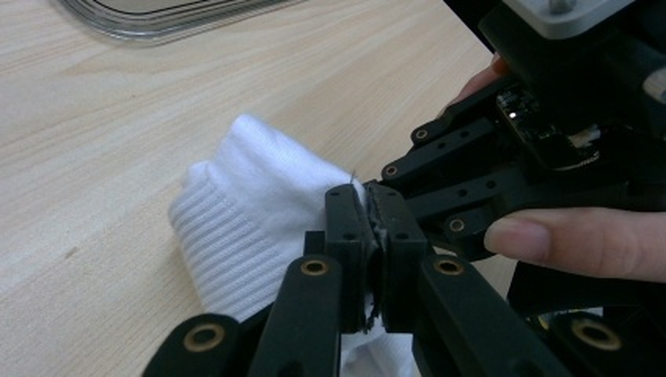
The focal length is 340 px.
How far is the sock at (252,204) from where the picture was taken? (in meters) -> 0.093 meters
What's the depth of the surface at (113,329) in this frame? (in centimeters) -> 12.4 centimeters
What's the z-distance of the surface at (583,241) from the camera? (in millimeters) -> 96 millimeters
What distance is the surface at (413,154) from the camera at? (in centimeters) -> 14.6 centimeters
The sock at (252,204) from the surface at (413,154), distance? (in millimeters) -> 80 millimeters
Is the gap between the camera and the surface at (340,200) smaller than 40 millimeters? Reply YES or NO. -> NO
